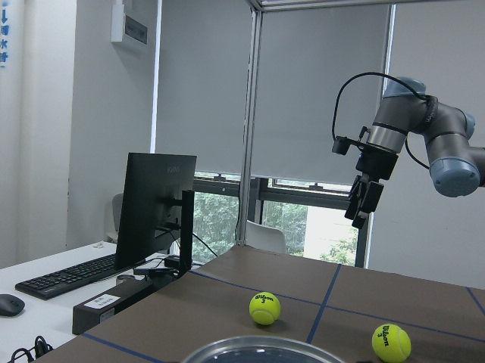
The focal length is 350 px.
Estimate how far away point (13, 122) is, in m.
2.221
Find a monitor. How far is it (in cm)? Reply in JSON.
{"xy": [157, 178], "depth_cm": 106.2}
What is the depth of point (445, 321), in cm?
85.8
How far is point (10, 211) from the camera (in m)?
2.276
